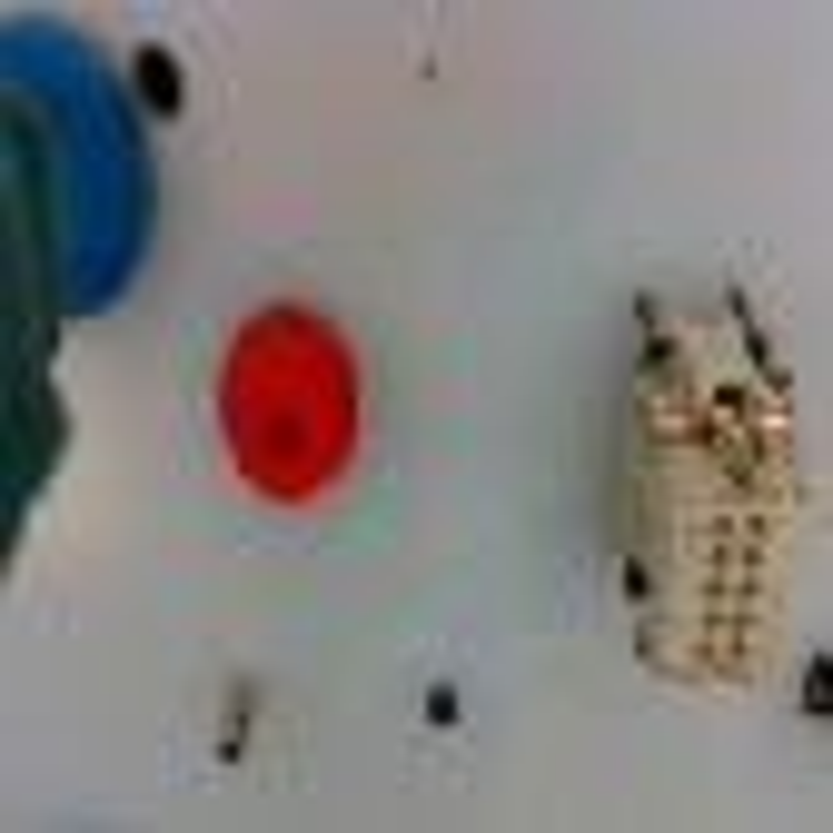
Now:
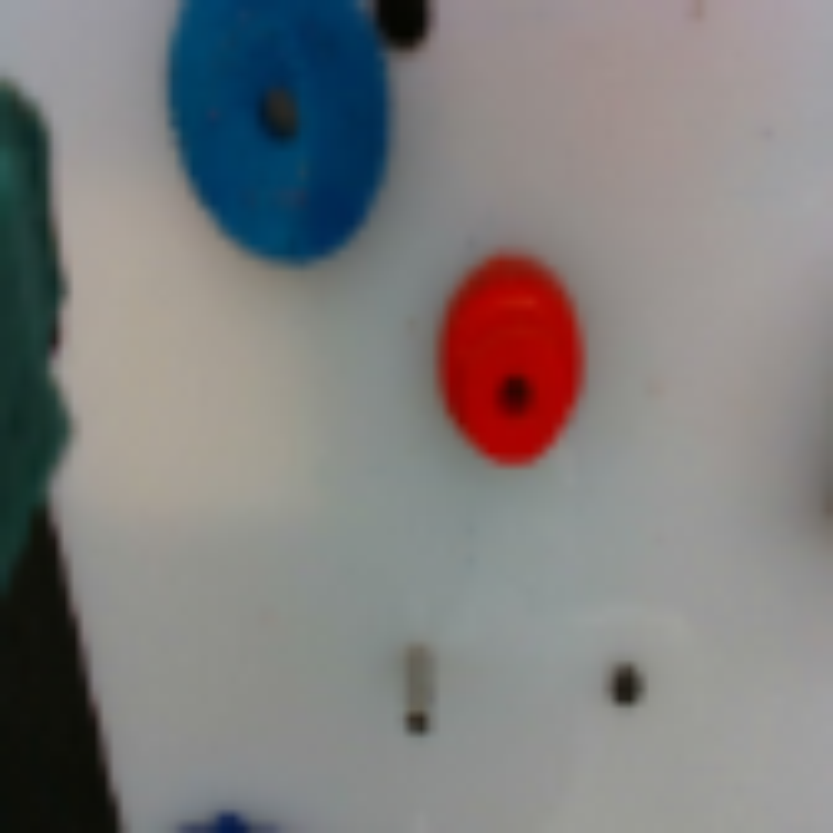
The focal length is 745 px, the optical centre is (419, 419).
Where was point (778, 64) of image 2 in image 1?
out of view
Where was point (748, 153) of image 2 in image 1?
out of view
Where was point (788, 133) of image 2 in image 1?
out of view
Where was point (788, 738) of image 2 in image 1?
out of view
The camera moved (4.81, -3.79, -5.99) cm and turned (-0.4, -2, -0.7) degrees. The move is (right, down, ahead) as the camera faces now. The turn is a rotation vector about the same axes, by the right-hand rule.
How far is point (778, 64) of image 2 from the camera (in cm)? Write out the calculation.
Match in image 1: out of view, so can't triangulate
Estimated depth ≈ 24.0 cm
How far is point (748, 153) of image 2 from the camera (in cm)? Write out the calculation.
Match in image 1: out of view, so can't triangulate
Estimated depth ≈ 25.3 cm
